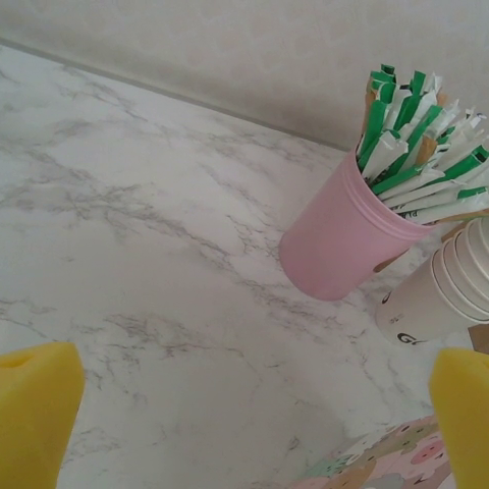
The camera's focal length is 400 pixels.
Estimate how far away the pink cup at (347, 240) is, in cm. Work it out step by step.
Physical size ≈ 9.3 cm
Edge pixels: (310, 204), (374, 267)
Size in pixels = sqrt((374 - 310)^2 + (267 - 204)^2) = 90 px
Distance from the camera = focal length * physical size / size in pixels = 400 * 9.3 / 90 = 41.3 cm
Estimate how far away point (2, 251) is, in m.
0.350
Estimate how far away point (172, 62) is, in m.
0.537
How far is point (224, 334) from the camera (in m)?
0.389
